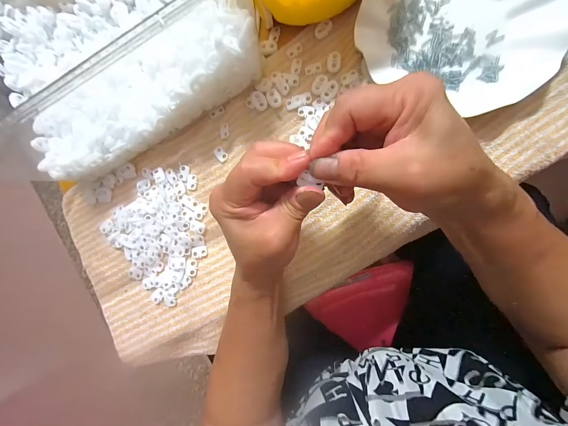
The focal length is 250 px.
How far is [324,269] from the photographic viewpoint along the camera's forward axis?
10.75 inches

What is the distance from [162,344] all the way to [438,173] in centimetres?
33.5

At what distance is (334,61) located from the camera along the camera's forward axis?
0.27 metres

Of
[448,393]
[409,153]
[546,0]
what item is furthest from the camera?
[546,0]

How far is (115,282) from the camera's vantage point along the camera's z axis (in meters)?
0.30

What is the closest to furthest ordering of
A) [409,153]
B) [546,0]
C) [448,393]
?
[409,153] → [448,393] → [546,0]

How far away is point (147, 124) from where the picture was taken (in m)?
0.26

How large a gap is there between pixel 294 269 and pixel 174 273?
14.0 centimetres

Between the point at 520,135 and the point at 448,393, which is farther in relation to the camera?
the point at 520,135

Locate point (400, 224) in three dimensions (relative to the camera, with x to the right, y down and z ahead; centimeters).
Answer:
(12.1, 1.2, 25.4)

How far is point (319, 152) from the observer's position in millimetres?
153

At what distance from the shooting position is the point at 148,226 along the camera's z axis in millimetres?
294

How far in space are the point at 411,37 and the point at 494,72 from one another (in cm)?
8.7

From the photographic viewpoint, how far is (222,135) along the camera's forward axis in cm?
29.1

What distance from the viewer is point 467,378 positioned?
218mm

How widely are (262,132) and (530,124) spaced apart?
0.27 metres

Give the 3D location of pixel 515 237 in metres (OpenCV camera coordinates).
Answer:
(0.154, 0.016, 0.164)

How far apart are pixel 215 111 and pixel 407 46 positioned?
0.22m

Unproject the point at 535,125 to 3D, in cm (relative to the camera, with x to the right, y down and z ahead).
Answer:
(24.4, -8.5, 23.9)

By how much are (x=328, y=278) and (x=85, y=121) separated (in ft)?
1.06

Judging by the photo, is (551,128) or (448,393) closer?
(448,393)

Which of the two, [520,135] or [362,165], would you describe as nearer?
[362,165]

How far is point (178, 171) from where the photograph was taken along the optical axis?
0.30 meters
